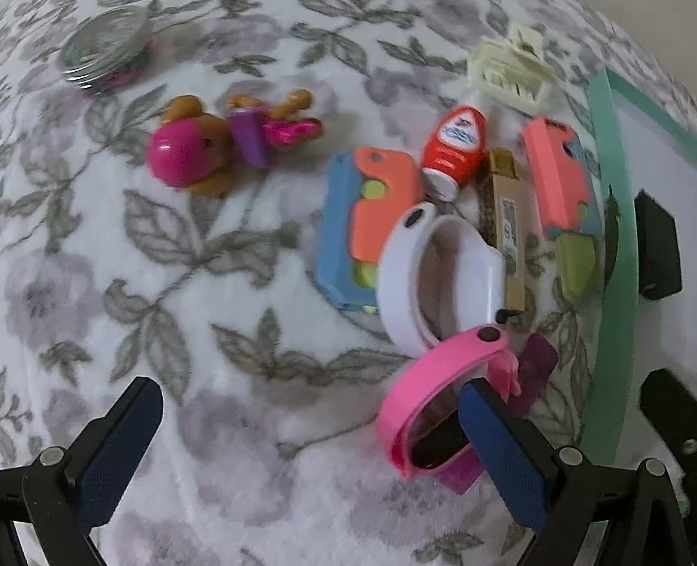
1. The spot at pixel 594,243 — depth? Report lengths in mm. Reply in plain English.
The depth of the spot at pixel 594,243 is 176 millimeters.
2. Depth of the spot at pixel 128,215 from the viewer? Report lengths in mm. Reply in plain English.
Along the camera's viewing axis, the spot at pixel 128,215 is 153 millimeters out.
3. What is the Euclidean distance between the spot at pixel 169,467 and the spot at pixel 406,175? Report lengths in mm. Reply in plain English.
The Euclidean distance from the spot at pixel 169,467 to the spot at pixel 406,175 measures 167 millimeters.
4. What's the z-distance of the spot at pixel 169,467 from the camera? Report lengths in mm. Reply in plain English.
The spot at pixel 169,467 lies at roughly 129 millimeters from the camera.
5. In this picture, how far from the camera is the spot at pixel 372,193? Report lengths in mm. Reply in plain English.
The spot at pixel 372,193 has a depth from the camera of 147 millimeters.
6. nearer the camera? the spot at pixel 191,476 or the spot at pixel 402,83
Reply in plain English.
Of the spot at pixel 191,476 and the spot at pixel 402,83, the camera is closer to the spot at pixel 191,476.
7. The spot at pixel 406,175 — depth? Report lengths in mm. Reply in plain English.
By my estimate, the spot at pixel 406,175 is 147 millimeters from the camera.
